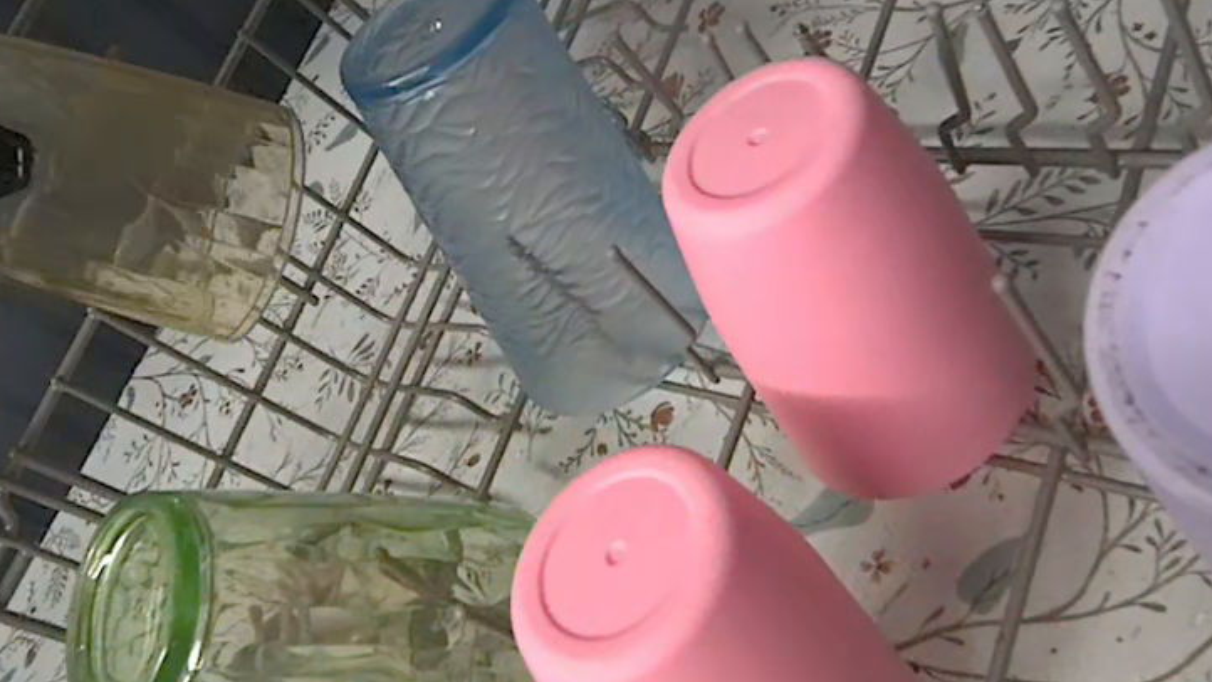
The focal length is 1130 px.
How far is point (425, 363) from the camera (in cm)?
56.4
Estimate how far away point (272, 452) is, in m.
0.62
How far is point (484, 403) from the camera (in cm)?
53.4
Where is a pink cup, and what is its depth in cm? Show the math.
Position in the image: (843, 262)
Edge pixels: (726, 87), (968, 475)
Size in the image = sqrt((968 - 726)**2 + (475 - 87)**2) = 457 px
Real size ~ 12.2 cm
Distance from the camera = focal length * real size / size in the image = 1130 * 12.2 / 457 = 30.2 cm
